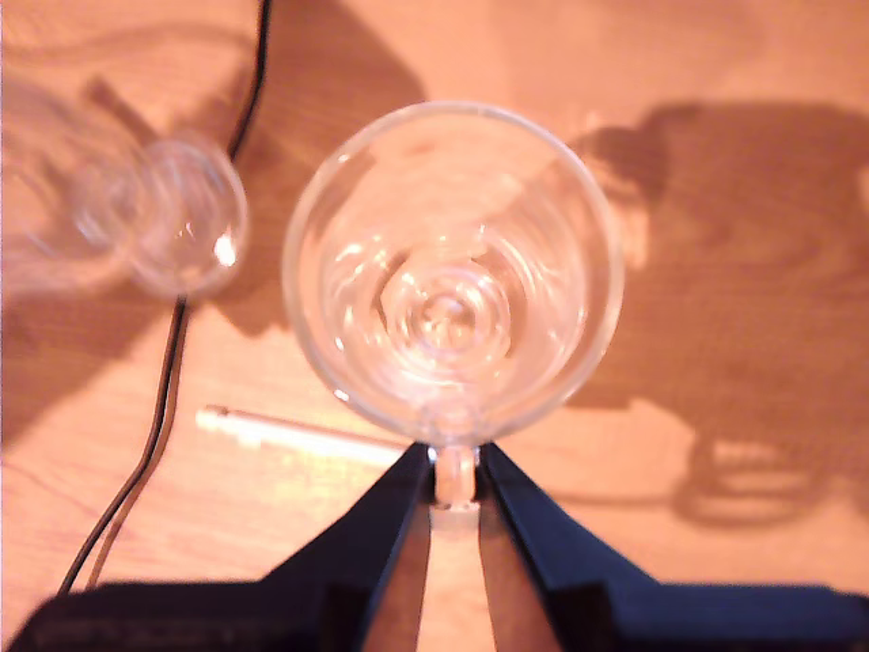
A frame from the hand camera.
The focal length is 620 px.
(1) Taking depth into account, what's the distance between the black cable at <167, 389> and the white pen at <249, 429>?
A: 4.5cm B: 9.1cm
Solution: A
